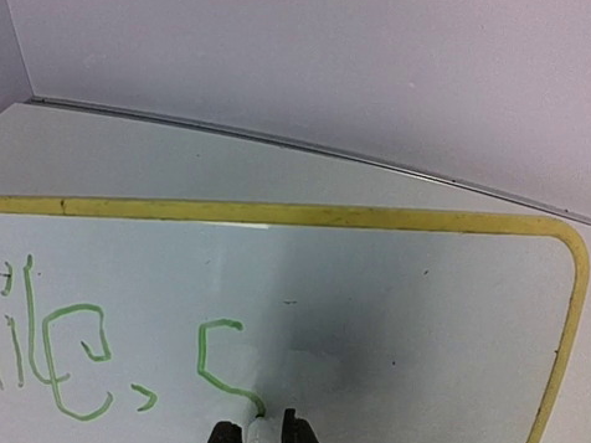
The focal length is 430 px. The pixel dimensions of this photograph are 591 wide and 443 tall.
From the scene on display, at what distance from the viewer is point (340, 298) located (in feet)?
0.440

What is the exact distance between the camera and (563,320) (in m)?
0.135

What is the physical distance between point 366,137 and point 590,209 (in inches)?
11.80

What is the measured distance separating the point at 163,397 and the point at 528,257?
138 millimetres

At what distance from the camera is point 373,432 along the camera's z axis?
0.457 ft

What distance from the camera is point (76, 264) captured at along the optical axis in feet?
0.453

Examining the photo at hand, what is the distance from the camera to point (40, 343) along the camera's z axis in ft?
0.470

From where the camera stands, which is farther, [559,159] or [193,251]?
[559,159]

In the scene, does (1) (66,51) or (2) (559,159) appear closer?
(2) (559,159)

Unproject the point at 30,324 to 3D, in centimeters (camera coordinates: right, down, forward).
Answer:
(-10.4, 4.1, 14.3)

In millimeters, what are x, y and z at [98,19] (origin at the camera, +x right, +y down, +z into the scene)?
(-265, -280, 499)

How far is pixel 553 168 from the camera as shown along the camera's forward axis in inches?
17.20

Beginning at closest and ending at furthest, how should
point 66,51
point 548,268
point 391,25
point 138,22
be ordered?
point 548,268 → point 391,25 → point 138,22 → point 66,51

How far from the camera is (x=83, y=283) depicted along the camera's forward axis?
0.139 meters

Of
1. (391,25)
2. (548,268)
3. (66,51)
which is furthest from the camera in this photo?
(66,51)

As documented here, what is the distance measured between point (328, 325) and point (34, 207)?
113 mm

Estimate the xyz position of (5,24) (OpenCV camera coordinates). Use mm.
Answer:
(-456, -321, 523)

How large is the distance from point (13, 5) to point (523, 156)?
75.8 centimetres

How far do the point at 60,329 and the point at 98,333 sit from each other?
1.8 cm

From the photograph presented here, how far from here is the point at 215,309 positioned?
0.451 feet

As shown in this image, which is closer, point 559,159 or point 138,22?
point 559,159

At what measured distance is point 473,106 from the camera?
0.431m

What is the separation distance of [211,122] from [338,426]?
1.602ft
